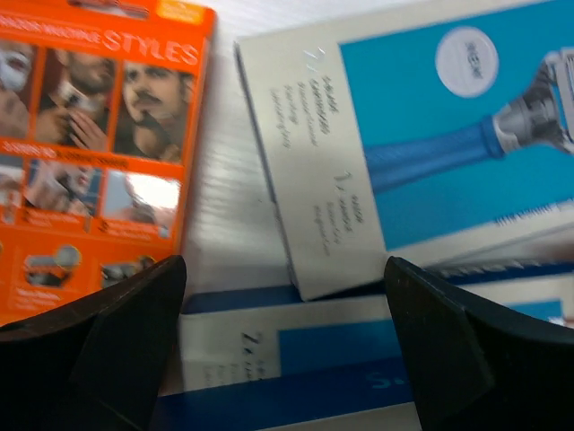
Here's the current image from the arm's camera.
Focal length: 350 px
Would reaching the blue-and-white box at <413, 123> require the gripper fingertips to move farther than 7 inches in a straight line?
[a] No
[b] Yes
[a] No

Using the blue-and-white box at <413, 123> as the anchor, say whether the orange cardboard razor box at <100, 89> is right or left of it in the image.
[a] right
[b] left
[b] left

